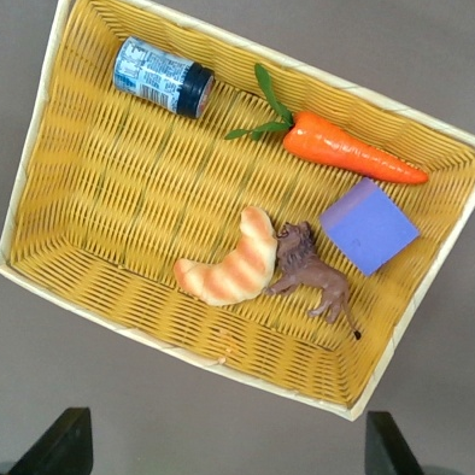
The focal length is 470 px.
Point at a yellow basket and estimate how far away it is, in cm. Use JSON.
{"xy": [129, 186], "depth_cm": 47.7}
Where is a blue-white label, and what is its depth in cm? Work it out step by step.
Location: (147, 71)
Endpoints: (117, 59), (181, 86)
Apparent span = √((181 - 117)² + (86 - 59)²) = 69 px
Actual span ≈ 5.8 cm
Depth = focal length · actual span / apparent span = 470 · 5.8 / 69 = 39.5 cm
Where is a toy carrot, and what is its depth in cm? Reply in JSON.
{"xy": [314, 138], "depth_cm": 42.0}
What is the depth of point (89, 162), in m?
0.472
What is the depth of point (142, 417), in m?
0.559
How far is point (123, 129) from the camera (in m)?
0.464
